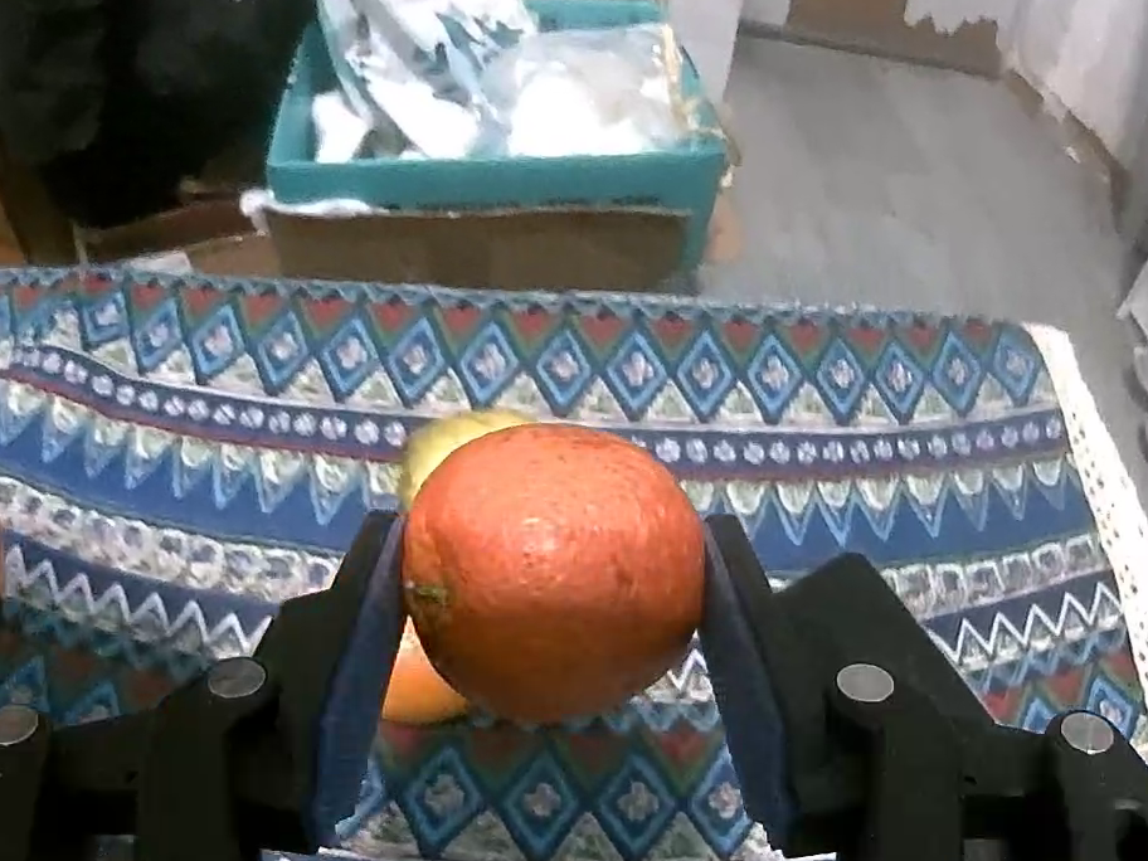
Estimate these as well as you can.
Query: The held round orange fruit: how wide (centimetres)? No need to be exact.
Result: 4 cm
